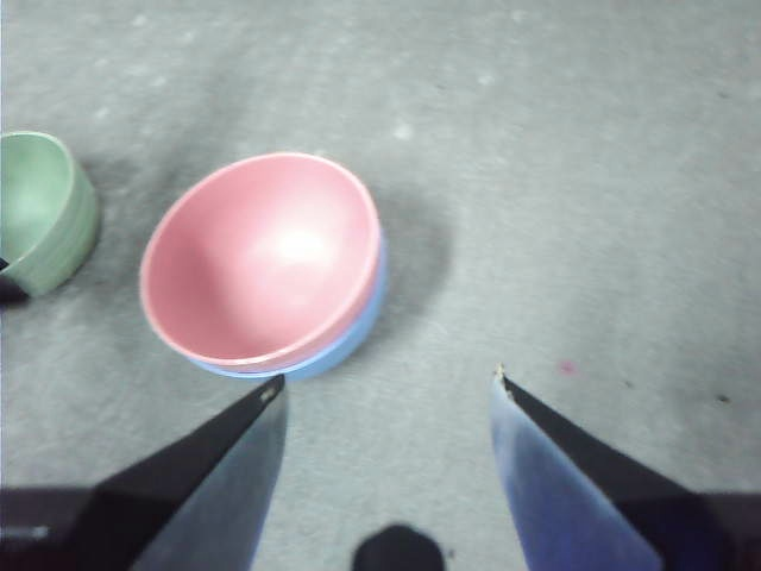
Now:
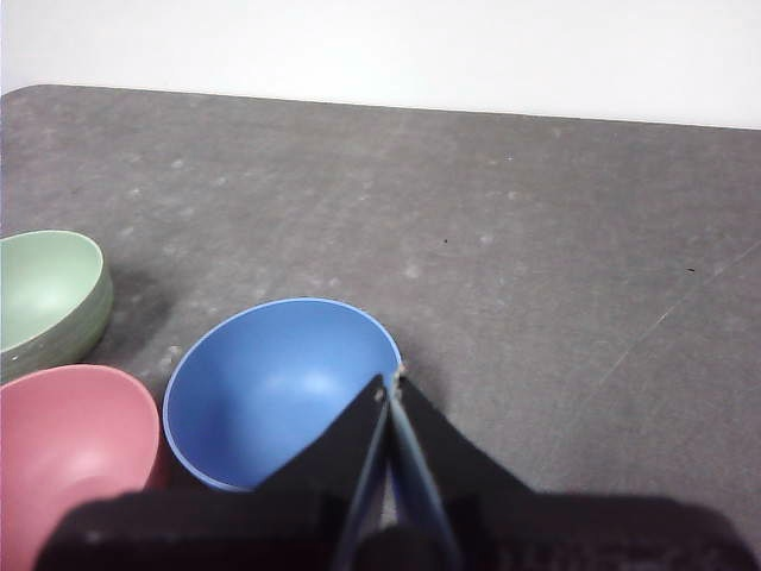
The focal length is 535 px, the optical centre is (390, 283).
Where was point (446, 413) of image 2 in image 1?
[441, 291]
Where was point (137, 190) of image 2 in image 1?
[103, 61]
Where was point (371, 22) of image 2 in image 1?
out of view
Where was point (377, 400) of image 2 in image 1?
on the gripper
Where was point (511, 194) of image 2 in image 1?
[516, 14]
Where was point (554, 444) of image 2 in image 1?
[550, 316]
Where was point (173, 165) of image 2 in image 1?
[135, 23]
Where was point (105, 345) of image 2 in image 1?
[102, 246]
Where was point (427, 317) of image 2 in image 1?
[420, 185]
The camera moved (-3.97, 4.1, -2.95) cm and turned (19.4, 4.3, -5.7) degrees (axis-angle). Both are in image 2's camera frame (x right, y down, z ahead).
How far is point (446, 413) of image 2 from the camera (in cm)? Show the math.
In image 1: (441, 291)
Lens distortion: small
With the camera's turn undone = (441, 291) rotated by (-19.4, -4.3, 5.7) degrees = (392, 483)
Disparity in y = 483 - 413 = 70 px
Pixels from centre = 483 - 283 = 200 px
Depth = (focal length * move down - pixels from centre * move ahead) / disparity = (535 * 4.1 - 200 * (-2.95)) / 70 = (2193.5 - (-590)) / 70 = 2783.5 / 70 = 39.8 cm
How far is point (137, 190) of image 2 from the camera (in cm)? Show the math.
In image 1: (103, 61)
Lens distortion: small
With the camera's turn undone = (103, 61) rotated by (-19.4, -4.3, 5.7) degrees = (91, 221)
Disparity in x = 91 - 137 = -46 px
Pixels from centre = 91 - 390 = -299 px
Depth = (focal length * move right - pixels from centre * move ahead) / disparity = (535 * (-3.97) - (-299) * (-2.95)) / (-46) = (-2123.95 - 882.05) / (-46) = -3006 / (-46) = 65.3 cm
